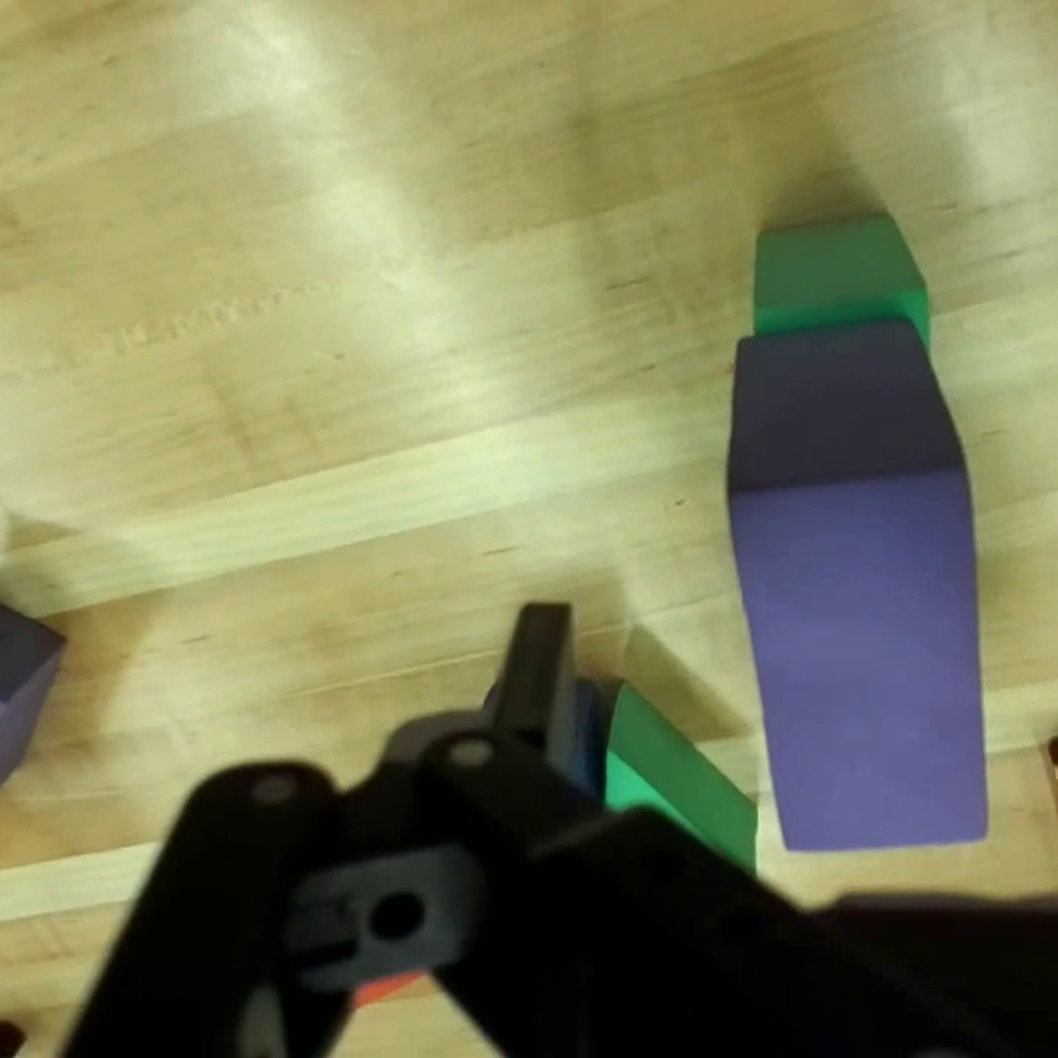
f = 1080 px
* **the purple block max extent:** 10 centimetres
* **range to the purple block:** 17 centimetres
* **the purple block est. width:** 4 centimetres
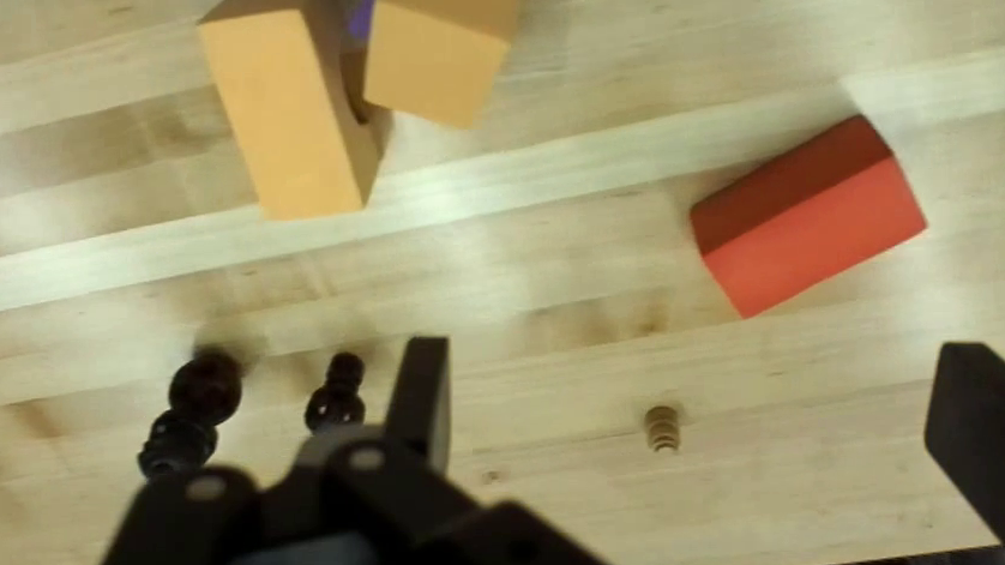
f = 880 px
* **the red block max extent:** 8 centimetres
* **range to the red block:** 32 centimetres
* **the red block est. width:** 5 centimetres
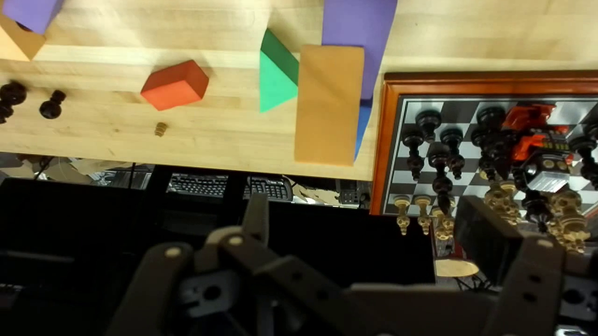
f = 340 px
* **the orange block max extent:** 7 centimetres
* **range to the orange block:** 21 centimetres
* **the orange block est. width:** 4 centimetres
